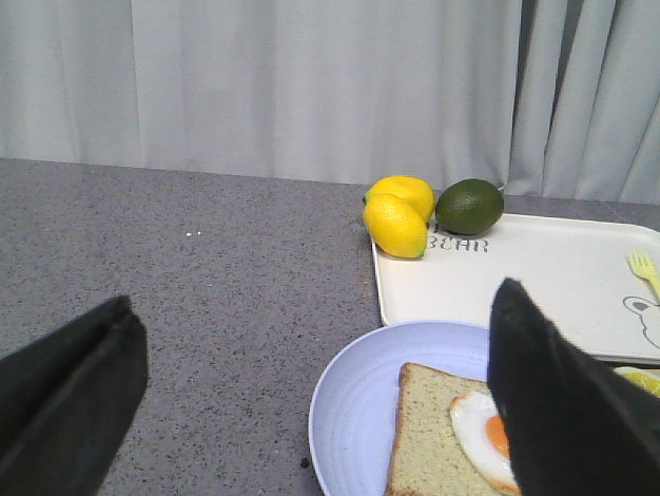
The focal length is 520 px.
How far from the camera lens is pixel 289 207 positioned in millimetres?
668

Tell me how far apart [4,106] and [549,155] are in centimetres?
74.8

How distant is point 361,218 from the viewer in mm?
656

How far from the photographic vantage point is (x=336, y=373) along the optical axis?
38.0 centimetres

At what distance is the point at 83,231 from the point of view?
0.569 m

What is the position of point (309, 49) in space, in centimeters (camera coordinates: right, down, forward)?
(-2.6, -25.3, 65.0)

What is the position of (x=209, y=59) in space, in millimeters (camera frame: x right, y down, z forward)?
(-153, -238, 647)

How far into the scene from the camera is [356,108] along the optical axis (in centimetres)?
69.6

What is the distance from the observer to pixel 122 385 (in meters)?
0.091

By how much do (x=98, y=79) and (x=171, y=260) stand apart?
0.943 ft

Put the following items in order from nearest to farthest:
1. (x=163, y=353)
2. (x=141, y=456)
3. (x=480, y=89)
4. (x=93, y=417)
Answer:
(x=93, y=417)
(x=141, y=456)
(x=163, y=353)
(x=480, y=89)

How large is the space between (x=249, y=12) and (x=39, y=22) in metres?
0.254

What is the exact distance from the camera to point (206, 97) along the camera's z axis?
0.674 meters

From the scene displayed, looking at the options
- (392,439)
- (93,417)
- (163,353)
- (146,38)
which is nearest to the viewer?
(93,417)

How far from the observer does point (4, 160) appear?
0.709 meters

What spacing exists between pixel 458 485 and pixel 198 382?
196 millimetres

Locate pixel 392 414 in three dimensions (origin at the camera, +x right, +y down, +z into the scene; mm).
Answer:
(45, 119, 379)

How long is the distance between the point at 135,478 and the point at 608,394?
1.047ft

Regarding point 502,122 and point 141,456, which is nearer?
point 141,456

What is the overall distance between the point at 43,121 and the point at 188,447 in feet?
1.764

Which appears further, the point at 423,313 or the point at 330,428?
the point at 423,313

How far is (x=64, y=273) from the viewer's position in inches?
19.66

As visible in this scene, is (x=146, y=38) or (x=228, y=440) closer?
(x=228, y=440)
